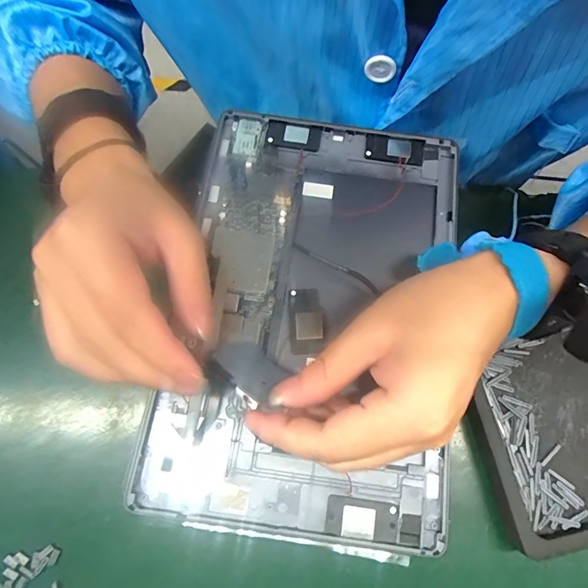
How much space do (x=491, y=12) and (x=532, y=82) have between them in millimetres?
53

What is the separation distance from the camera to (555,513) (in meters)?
0.255

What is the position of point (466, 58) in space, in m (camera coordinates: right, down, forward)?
(0.095, -0.129, 0.213)

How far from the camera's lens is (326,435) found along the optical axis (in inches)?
6.07

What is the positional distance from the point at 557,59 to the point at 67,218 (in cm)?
26.0

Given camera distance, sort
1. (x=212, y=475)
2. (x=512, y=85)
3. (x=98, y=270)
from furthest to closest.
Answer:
(x=512, y=85) > (x=212, y=475) > (x=98, y=270)

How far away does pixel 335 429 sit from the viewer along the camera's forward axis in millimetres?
154

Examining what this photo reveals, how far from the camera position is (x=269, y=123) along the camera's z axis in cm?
27.6

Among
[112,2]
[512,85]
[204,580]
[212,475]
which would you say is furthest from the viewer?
[112,2]

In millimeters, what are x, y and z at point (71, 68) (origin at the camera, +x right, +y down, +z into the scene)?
(-152, -154, 275)

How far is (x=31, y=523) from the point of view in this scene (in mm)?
269

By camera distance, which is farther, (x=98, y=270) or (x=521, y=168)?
(x=521, y=168)

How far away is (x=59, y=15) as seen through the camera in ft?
0.852

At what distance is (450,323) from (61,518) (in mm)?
285

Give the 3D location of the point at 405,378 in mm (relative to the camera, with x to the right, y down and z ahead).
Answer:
(44, 33, 152)

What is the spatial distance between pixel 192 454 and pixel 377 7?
0.263 meters

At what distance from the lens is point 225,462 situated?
21.2 cm

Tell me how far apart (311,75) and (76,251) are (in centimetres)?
19.3

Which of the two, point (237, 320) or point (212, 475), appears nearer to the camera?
point (212, 475)

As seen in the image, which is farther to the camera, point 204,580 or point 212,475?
point 204,580

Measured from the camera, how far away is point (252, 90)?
0.970 feet

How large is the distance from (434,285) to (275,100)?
20.2cm

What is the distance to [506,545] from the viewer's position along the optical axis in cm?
26.2
